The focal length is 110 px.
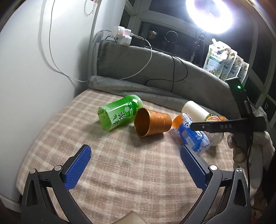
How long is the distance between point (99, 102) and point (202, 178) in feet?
1.120

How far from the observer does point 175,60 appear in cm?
34.4

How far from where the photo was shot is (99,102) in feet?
1.125

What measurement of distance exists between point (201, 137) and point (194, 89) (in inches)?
9.80

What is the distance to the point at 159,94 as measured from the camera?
16.06 inches

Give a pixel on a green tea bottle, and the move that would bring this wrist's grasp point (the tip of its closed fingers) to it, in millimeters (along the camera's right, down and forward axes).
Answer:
[119,112], offset (-38, -40, 110)

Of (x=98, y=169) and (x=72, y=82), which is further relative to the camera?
(x=72, y=82)

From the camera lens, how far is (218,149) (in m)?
0.279

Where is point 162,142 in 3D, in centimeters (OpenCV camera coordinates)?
(6.8, 7.3, 26.5)

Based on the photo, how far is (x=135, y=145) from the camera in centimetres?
23.8

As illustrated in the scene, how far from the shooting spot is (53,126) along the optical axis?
0.214 meters

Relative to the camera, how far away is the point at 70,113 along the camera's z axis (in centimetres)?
26.8

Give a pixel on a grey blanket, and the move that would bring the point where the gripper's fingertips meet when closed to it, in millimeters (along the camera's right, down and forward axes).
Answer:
[138,69], offset (9, -212, 257)

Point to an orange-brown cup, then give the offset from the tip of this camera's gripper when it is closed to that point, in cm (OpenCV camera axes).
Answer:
[152, 124], offset (3.7, -1.3, 9.9)

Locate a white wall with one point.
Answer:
[26, 69]

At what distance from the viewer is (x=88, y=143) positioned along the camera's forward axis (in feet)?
0.688

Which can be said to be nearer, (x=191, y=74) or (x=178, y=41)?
(x=191, y=74)

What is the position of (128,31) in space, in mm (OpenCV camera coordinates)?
(-29, -323, 319)

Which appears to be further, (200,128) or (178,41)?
(178,41)

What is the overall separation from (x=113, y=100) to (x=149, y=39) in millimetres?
957

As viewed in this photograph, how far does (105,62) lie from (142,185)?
1.427ft
